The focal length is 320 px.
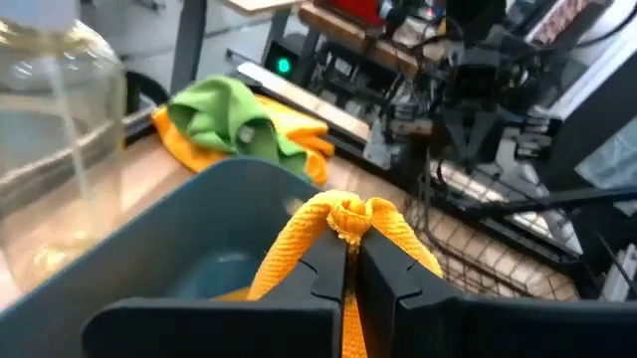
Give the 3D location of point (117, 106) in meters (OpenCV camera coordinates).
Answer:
(-0.123, -0.046, 0.195)

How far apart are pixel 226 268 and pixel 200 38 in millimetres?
1517

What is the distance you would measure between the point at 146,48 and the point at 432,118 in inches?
107.22

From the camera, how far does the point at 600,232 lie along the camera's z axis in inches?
22.03

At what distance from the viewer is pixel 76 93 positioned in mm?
167

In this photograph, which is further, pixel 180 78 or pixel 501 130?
pixel 180 78

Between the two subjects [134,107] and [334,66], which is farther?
[334,66]

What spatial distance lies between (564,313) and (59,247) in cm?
29.5

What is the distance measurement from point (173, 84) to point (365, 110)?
1605 mm

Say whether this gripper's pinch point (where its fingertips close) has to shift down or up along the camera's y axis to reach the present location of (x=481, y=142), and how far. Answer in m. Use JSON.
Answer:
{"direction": "up", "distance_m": 0.058}

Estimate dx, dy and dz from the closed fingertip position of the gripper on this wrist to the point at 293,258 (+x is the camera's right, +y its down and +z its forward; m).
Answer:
(-0.018, 0.004, -0.011)

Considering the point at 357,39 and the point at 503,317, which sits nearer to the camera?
the point at 503,317

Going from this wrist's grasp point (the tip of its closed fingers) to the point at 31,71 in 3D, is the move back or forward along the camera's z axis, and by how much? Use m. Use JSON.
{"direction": "forward", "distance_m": 0.043}

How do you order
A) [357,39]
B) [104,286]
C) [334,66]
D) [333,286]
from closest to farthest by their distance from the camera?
[333,286] < [104,286] < [357,39] < [334,66]

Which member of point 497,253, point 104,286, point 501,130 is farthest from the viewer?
point 497,253

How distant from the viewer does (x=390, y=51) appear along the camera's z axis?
4.917 ft

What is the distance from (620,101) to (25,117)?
3.908 m

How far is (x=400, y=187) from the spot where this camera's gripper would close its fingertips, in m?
0.493

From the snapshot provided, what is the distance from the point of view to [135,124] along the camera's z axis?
42.1 cm

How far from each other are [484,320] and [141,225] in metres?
0.225

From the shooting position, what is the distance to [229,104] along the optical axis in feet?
1.265

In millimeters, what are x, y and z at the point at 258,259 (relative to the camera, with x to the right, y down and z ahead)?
(-67, 84, 348)

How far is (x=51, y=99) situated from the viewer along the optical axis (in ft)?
0.527

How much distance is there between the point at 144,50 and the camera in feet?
7.949

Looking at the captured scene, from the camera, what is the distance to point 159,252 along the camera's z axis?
0.248m

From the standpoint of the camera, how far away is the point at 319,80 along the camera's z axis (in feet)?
8.556

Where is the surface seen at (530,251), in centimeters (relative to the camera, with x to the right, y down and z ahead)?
(38.3, 12.7, 58.4)
